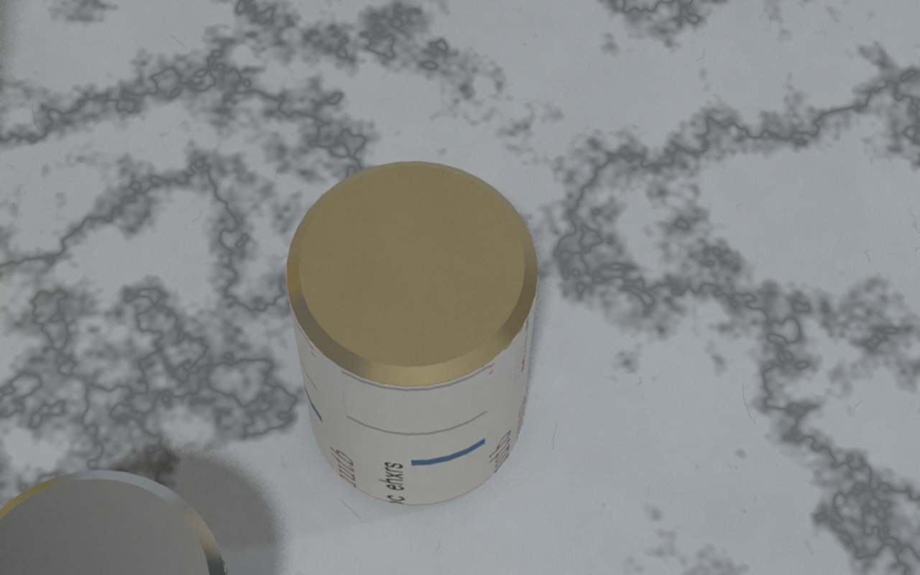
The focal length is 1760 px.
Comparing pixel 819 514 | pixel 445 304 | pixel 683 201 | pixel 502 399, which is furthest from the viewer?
pixel 683 201

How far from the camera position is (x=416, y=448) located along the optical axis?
54.4cm

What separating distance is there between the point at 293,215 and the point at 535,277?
156 millimetres

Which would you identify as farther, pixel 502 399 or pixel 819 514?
pixel 819 514

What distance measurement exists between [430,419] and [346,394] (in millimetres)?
26

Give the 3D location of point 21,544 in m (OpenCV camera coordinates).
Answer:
(-0.118, 0.069, 0.474)

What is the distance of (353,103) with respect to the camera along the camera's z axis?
667mm

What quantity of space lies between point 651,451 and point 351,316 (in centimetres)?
14.7

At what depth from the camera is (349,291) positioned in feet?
1.669

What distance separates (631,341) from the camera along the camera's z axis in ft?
2.045

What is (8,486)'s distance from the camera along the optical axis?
0.597 meters

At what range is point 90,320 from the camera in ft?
2.051

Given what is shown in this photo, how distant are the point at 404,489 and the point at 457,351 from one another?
0.092 metres

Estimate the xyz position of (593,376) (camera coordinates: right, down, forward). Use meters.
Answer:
(0.047, 0.031, 0.617)

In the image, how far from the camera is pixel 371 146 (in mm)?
658

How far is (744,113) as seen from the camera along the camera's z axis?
666mm

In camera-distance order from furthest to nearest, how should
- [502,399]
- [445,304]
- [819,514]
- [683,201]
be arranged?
[683,201], [819,514], [502,399], [445,304]

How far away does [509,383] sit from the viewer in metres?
0.536

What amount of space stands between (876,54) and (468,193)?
0.755 ft

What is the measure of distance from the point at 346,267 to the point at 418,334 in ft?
0.100

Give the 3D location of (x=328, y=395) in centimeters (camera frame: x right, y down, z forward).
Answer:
(-4.0, 3.3, 53.3)

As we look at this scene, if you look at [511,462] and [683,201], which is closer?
[511,462]
